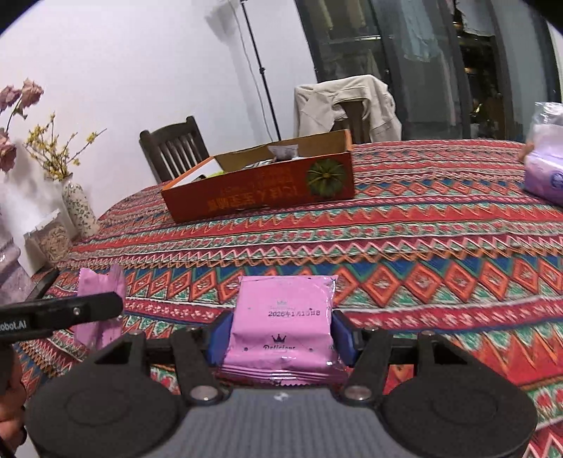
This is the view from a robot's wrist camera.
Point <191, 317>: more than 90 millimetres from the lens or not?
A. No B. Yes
B
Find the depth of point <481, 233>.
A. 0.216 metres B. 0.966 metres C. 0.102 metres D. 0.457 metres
A
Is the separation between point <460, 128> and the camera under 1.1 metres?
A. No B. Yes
A
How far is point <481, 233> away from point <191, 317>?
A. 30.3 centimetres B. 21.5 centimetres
A
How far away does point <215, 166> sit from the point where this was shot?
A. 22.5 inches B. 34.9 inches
A
